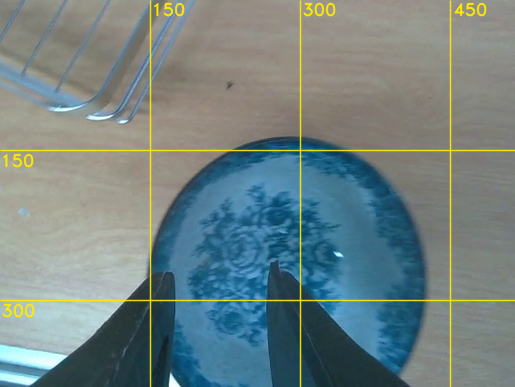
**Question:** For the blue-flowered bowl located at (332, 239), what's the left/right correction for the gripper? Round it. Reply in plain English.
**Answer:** 0.06 meters to the right or so.

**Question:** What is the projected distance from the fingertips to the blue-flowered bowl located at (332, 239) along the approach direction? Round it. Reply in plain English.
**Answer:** Close to 0.08 meters.

